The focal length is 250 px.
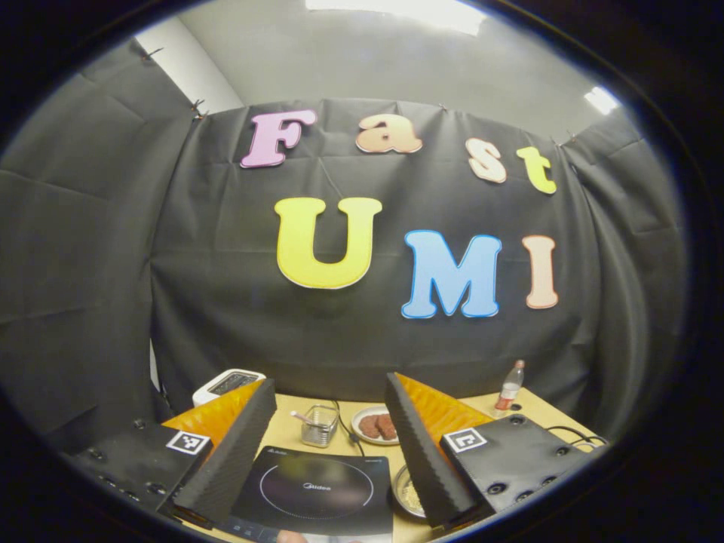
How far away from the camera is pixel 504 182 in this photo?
81.1 centimetres

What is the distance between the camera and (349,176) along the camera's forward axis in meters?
0.798

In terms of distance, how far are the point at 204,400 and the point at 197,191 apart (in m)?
0.860

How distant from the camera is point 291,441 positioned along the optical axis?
0.481 m

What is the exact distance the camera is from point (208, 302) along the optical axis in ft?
2.418

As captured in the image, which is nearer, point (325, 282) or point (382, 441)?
point (382, 441)

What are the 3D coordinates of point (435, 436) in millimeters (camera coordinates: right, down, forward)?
(35, 77, 75)

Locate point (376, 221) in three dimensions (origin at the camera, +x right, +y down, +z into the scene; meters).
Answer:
(0.052, -0.188, 0.783)

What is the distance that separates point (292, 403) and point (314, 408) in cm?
19.0

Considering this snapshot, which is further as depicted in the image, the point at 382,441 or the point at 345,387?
the point at 345,387

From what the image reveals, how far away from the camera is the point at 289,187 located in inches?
30.83

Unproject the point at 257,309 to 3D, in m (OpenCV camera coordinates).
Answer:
(-0.351, 0.148, 0.751)

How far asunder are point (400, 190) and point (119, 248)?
39.63 inches

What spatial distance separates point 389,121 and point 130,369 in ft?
4.922

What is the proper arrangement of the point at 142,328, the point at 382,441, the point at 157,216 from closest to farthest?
the point at 382,441 < the point at 142,328 < the point at 157,216

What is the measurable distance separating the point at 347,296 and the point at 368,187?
432 mm

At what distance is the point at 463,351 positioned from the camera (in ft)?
2.543

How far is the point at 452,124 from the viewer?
0.843 m

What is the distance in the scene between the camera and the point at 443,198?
0.796 m

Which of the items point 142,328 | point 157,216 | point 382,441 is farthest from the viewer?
point 157,216

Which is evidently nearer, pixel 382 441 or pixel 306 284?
pixel 382 441

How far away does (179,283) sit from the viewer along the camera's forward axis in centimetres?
72.1

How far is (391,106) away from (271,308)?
1100 mm
